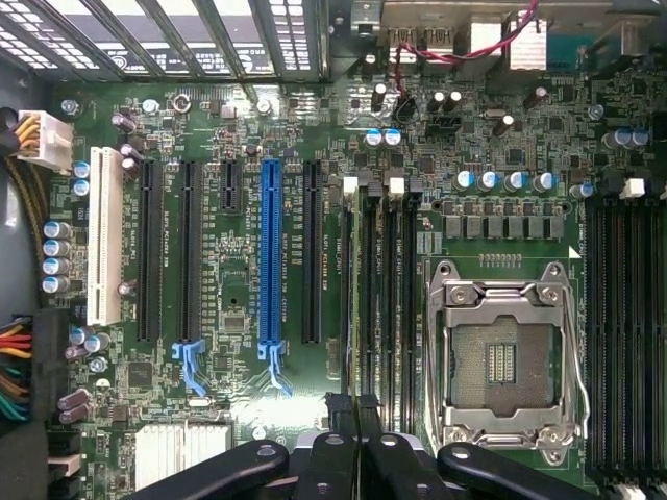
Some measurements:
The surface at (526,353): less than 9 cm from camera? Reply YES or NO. NO
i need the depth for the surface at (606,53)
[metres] 0.200 m
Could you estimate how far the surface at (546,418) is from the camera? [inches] 8.0 in
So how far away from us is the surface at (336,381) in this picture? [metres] 0.208 m
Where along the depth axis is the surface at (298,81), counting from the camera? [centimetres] 21.1 cm
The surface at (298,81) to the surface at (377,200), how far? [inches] 3.0 in
